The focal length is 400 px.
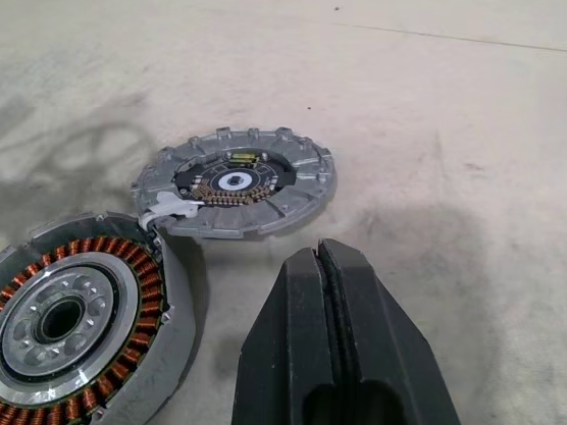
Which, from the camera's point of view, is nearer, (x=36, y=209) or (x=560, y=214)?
(x=560, y=214)

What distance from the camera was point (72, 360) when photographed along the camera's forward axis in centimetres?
12.7

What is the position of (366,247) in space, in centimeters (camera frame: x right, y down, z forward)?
(3.5, 1.5, 16.9)

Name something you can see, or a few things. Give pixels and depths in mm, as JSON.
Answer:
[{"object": "lid", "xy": [232, 180], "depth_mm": 186}]

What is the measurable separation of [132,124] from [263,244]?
149 millimetres

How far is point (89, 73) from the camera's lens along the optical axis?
0.329m

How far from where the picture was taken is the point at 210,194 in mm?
179

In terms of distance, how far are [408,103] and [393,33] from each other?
0.074 metres

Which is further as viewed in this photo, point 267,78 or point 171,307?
point 267,78

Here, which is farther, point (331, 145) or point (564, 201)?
point (331, 145)

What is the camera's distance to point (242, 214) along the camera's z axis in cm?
16.0

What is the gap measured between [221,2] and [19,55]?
20.6 centimetres

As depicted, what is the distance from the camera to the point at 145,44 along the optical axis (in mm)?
339

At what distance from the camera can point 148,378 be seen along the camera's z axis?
12.3cm

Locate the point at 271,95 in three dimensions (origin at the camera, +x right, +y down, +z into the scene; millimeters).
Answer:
(-7, -73, 253)

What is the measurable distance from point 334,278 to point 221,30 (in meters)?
0.299

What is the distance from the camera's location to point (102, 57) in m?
0.342

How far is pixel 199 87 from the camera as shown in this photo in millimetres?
278
